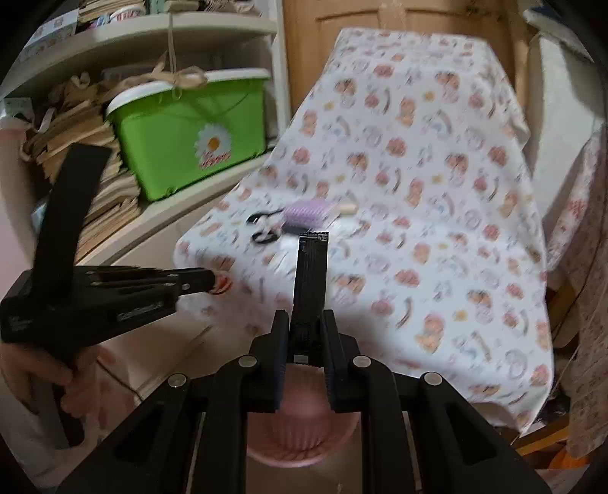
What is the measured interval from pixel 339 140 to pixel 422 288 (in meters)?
0.27

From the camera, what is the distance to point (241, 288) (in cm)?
30.0

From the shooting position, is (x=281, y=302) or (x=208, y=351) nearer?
(x=281, y=302)

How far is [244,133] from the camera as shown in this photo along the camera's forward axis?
0.58 meters

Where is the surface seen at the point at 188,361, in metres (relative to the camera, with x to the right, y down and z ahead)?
(-0.359, 0.327, 0.610)

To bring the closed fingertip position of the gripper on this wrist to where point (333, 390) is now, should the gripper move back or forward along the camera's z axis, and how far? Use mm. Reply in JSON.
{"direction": "back", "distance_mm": 61}

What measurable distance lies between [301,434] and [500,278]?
52.7 cm

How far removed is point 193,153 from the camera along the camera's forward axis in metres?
0.48

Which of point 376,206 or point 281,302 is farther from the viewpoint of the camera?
point 376,206

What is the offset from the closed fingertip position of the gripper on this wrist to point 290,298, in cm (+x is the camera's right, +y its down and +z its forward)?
(-1.6, 1.1, 12.6)

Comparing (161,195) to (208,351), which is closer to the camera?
(161,195)

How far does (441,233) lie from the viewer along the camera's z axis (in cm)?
32.9

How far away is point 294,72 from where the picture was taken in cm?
64.8

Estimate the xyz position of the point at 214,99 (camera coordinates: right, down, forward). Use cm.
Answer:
(-21.5, -37.4, 43.8)

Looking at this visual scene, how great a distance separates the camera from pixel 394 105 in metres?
0.28

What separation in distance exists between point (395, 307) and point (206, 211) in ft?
1.56

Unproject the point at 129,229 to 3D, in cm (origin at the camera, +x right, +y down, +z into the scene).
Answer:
(-36.0, -5.4, 38.1)

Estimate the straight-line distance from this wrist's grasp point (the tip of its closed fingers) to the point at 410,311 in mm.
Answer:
146

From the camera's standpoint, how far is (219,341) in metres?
0.67

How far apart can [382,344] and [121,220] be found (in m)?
0.53

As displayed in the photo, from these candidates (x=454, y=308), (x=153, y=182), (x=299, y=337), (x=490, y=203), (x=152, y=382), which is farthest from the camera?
(x=152, y=382)

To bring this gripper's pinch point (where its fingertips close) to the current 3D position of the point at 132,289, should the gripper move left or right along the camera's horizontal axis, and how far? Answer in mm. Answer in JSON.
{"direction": "left", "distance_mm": 102}

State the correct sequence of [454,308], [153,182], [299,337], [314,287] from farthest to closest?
[153,182] → [454,308] → [314,287] → [299,337]

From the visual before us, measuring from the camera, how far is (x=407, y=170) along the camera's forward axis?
1.071 feet

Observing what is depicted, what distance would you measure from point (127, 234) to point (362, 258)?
441mm

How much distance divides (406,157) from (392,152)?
0.074 ft

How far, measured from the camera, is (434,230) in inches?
13.31
